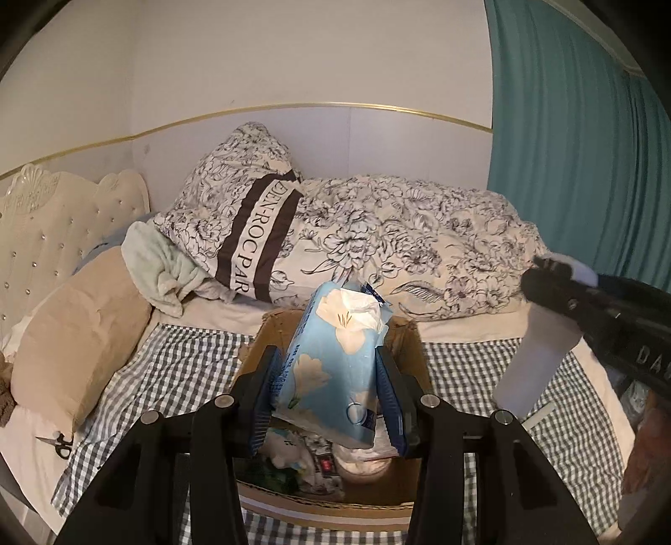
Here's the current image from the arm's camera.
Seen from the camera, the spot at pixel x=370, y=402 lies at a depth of 10.2cm.
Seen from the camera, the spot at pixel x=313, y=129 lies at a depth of 105.6cm.
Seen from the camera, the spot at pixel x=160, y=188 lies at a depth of 127.0cm.
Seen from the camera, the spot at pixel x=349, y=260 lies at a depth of 55.7cm.
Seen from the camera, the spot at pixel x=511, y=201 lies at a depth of 112.2cm.
